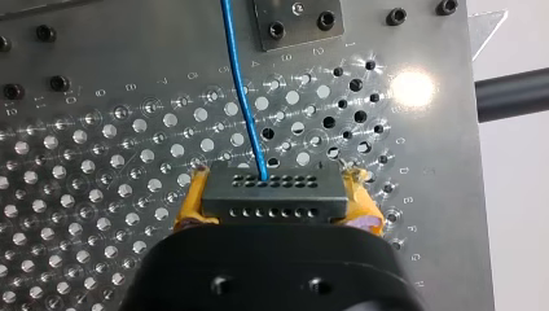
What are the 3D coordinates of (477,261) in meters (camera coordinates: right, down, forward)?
(0.138, 0.068, 0.264)

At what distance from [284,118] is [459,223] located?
0.446 ft

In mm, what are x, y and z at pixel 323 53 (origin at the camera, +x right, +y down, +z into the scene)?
(31, -66, 241)

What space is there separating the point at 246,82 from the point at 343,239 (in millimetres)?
179

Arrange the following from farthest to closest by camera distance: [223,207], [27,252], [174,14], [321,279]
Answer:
[27,252], [174,14], [223,207], [321,279]

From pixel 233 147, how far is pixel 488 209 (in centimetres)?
19.3

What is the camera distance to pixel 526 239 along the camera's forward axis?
28.7 centimetres

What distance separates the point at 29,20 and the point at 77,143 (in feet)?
0.27

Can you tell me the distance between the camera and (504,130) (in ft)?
0.91

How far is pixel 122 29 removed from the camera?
0.792ft

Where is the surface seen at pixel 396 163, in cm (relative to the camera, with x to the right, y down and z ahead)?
(8.0, 0.2, 25.3)

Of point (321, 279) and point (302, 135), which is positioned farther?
point (302, 135)

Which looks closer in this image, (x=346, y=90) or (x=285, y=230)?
(x=285, y=230)

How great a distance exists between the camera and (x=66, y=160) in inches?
10.12

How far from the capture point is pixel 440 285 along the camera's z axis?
0.877 feet

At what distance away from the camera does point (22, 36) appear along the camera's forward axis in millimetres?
243

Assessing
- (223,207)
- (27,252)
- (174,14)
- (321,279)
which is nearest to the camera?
(321,279)

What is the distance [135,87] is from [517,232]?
28.9 centimetres

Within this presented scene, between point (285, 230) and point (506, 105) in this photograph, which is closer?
point (285, 230)

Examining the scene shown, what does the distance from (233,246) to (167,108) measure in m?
0.19

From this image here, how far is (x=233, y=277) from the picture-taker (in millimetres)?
73

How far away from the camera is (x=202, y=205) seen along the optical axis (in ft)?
0.37

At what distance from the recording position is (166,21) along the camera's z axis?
240 millimetres
